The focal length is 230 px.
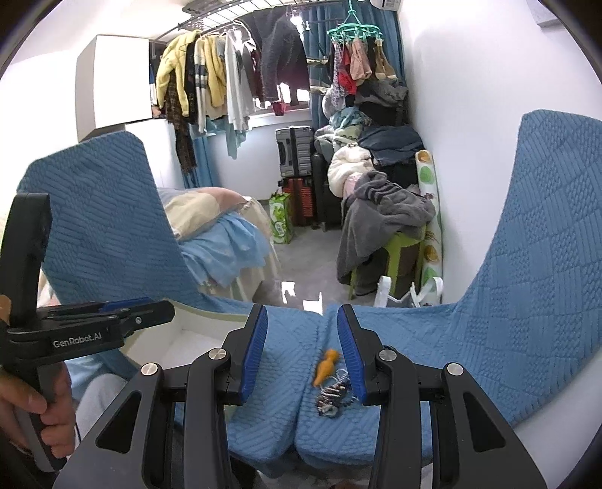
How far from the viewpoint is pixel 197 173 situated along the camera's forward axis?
7.597ft

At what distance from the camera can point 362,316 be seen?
51.1 cm

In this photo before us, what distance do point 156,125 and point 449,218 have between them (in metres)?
2.700

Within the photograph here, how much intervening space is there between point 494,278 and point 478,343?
13.9 cm

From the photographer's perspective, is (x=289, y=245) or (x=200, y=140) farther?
(x=200, y=140)

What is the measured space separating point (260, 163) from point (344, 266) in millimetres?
1719

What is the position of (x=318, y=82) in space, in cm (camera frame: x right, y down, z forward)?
(14.9, -126.2, 139.3)

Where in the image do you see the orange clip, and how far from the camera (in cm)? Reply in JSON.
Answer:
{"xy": [326, 366], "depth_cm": 38.3}

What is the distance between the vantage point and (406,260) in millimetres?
896

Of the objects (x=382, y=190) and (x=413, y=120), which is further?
(x=413, y=120)

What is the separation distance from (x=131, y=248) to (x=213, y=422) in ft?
1.667

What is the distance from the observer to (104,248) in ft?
1.126

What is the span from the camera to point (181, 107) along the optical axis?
1208mm

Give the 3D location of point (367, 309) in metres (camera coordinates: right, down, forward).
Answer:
(0.165, 0.142, 0.532)

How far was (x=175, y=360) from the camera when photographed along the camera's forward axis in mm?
430

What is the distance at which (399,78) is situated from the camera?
1220 mm

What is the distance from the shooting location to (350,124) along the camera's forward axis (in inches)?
55.40

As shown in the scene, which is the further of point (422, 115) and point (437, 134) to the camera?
point (422, 115)

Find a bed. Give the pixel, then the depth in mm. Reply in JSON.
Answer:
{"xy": [211, 225], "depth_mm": 728}
